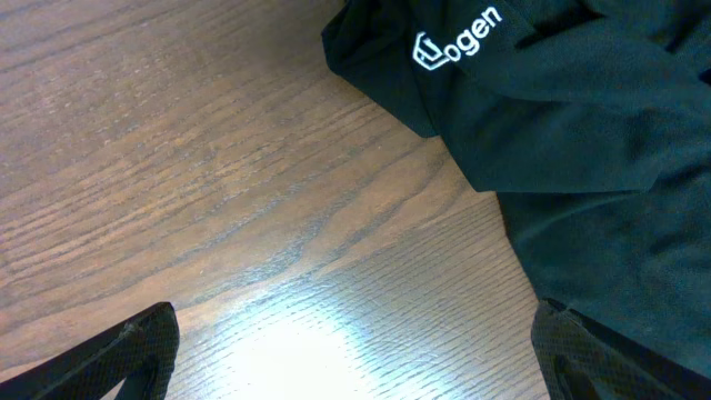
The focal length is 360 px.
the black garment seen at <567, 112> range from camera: 20.6 centimeters
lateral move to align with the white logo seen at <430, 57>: right by 4.3 centimeters
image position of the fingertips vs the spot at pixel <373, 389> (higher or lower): higher
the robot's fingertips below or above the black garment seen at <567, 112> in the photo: below
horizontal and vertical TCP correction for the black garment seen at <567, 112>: right by 12.3 centimeters, then up by 3.0 centimeters
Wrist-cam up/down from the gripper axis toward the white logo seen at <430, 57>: up
